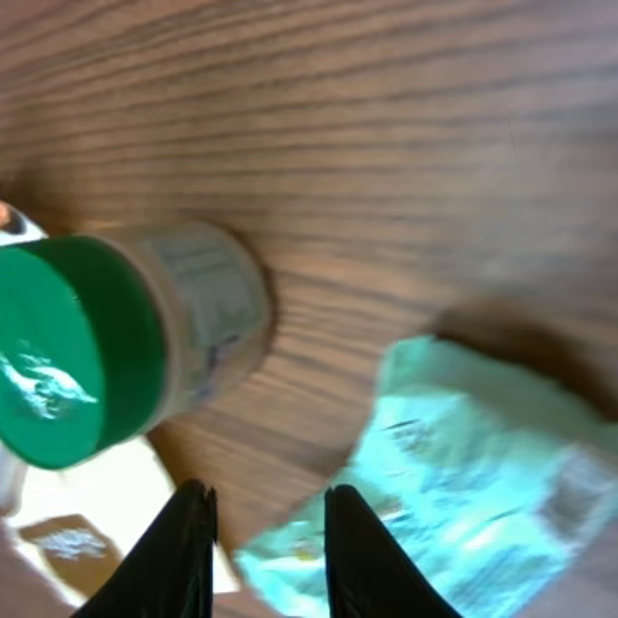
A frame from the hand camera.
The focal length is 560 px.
[request] Starting at the gripper's fingertips, how far do you go along each camera axis (x forward, y left, z up) to get to the green-lidded jar? Answer in inches as x, y, z.
[reply] [2.0, 1.7, 1.2]
[request] Tell me the x, y, z offset in inches from the gripper's fingertips to the soft white-and-green Kleenex tissue pack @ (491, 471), along camera axes x forward, y left, z up.
[reply] [1.7, -2.0, -0.2]
